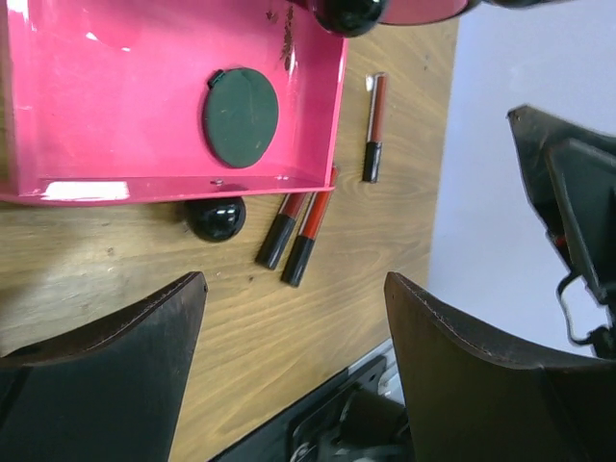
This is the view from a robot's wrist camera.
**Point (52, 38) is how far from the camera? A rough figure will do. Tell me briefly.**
Depth: 13 cm.

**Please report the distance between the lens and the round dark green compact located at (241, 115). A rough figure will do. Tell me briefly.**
About 20 cm.

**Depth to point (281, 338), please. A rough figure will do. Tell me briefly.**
29 cm, roughly.

